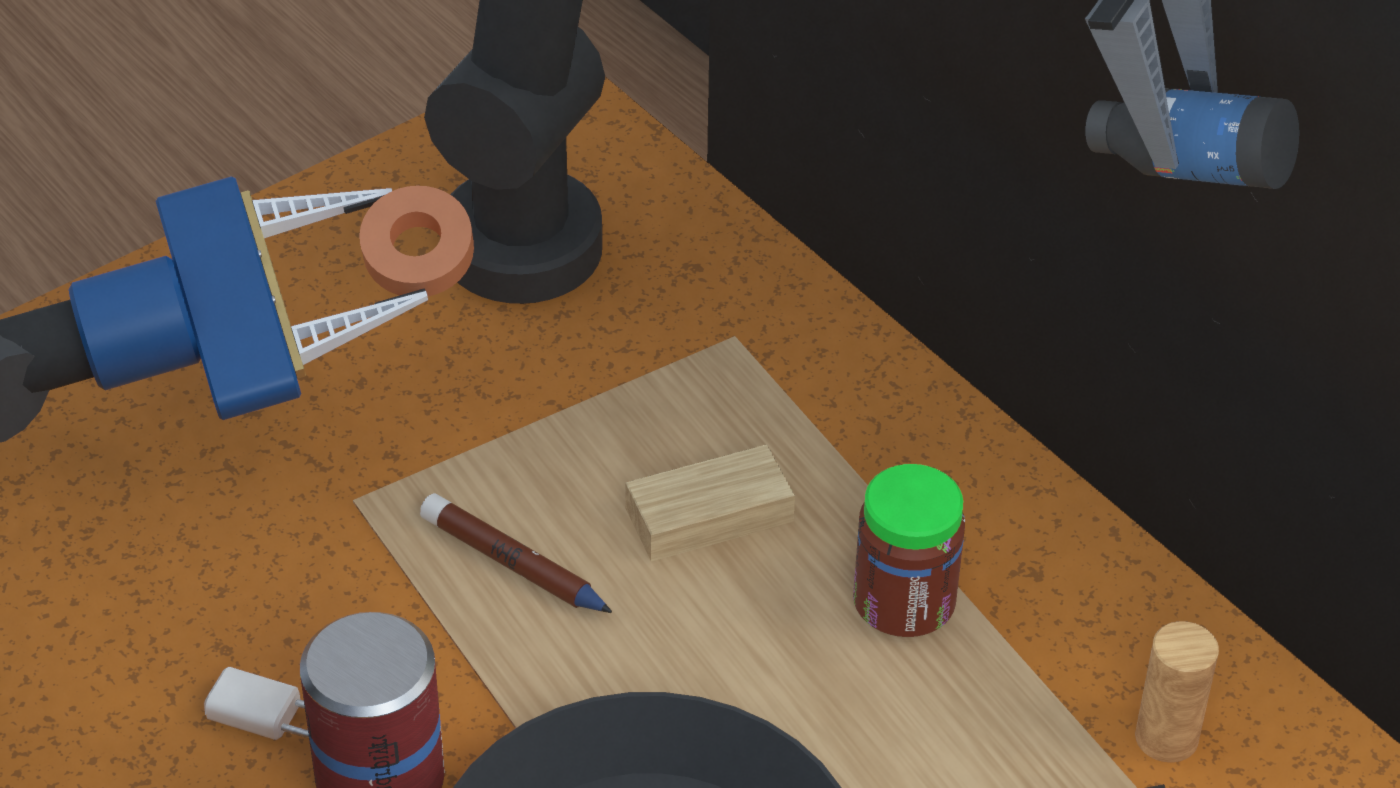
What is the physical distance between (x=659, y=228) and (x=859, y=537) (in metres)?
0.372

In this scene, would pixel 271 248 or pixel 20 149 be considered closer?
pixel 271 248

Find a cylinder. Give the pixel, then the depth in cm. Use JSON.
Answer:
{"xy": [1176, 691], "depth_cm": 161.1}

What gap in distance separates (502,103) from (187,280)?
22.6 centimetres

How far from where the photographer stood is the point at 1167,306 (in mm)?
1910

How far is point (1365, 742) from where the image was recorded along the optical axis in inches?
65.75

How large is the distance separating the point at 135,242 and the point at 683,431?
131.2 cm

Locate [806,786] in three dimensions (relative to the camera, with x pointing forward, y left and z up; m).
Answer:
(1.601, -0.060, -0.220)

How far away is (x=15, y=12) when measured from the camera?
10.708 ft

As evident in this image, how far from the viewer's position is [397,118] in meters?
3.141

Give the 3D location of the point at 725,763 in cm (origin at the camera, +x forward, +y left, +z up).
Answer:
(163.0, -1.5, -21.1)

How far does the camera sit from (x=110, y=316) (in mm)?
1721

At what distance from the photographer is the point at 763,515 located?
176.5 cm

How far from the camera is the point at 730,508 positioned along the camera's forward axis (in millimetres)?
1754

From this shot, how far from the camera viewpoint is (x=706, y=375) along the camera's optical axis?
6.138 ft

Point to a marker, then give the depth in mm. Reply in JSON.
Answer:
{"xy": [511, 553], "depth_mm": 1740}

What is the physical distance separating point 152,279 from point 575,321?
0.307 m

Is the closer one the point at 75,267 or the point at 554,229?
the point at 554,229

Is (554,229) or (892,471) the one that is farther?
(554,229)
